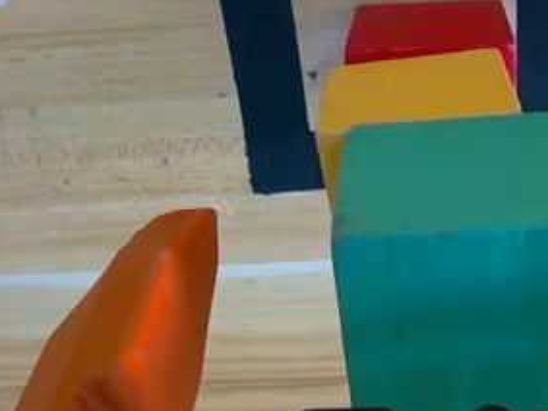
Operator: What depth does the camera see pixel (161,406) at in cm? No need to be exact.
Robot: 11 centimetres
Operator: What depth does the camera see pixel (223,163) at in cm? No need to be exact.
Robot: 24 centimetres
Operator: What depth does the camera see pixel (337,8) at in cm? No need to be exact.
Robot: 21 centimetres
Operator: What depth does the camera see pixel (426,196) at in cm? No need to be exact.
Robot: 11 centimetres
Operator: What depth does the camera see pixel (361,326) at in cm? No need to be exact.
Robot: 11 centimetres
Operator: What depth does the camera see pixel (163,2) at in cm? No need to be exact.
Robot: 22 centimetres
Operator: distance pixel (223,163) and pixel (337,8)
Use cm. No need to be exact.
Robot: 6 centimetres
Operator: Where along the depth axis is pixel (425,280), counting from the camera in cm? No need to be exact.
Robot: 11 centimetres
